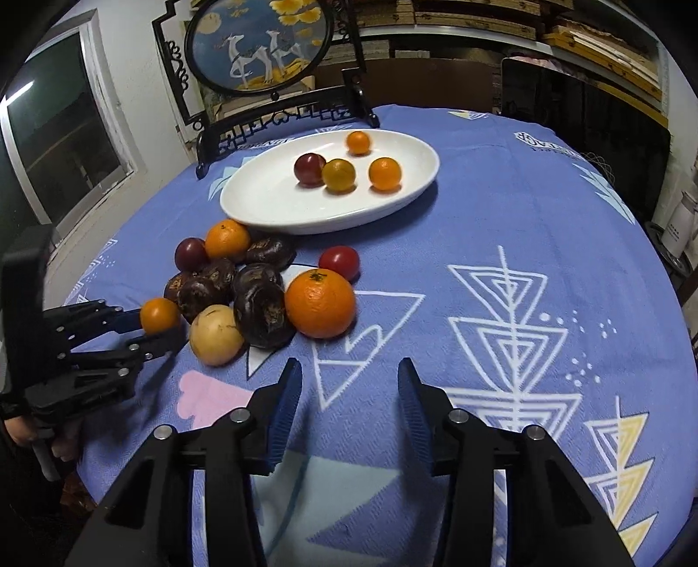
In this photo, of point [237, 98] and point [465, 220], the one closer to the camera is point [465, 220].
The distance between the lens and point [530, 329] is 152 millimeters.
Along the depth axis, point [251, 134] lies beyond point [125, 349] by 346 millimeters.
